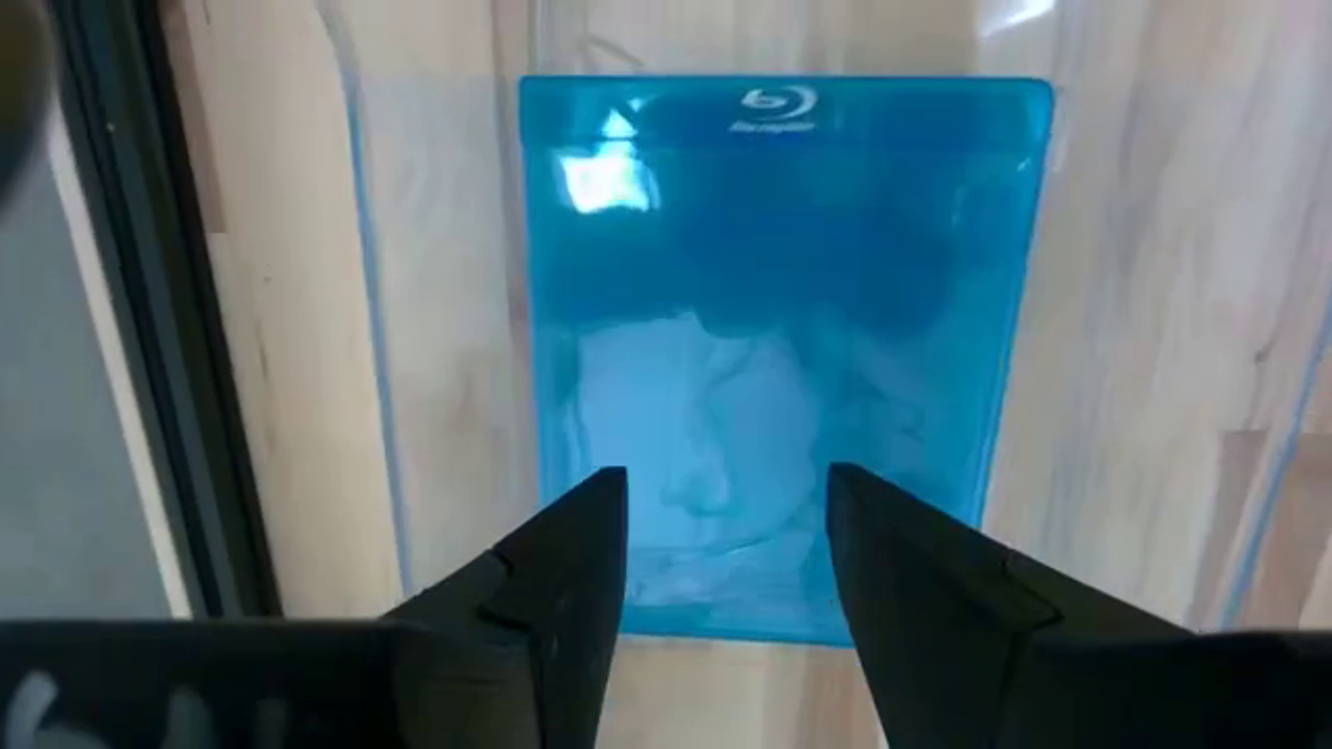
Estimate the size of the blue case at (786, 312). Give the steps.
Actual size ~ 17.5 cm
Edge pixels: (786, 78), (786, 639)
Size in pixels = 639 - 78 = 561 px
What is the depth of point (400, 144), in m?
0.194
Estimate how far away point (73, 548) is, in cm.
22.8
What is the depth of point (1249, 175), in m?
0.182
